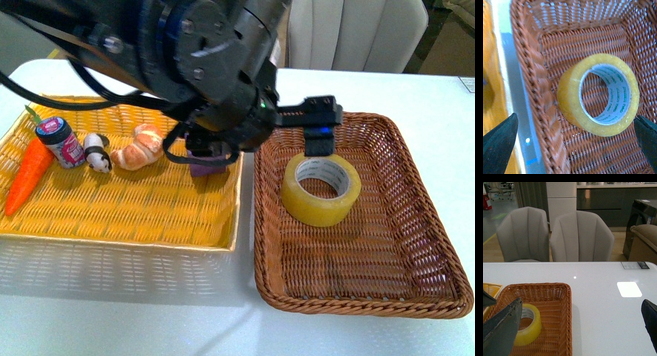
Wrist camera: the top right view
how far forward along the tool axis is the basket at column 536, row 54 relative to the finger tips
The basket at column 536, row 54 is 11.5cm ahead.

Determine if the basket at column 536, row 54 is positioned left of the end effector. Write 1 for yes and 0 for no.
1

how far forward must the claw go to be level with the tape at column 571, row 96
Around 7.2cm to go.

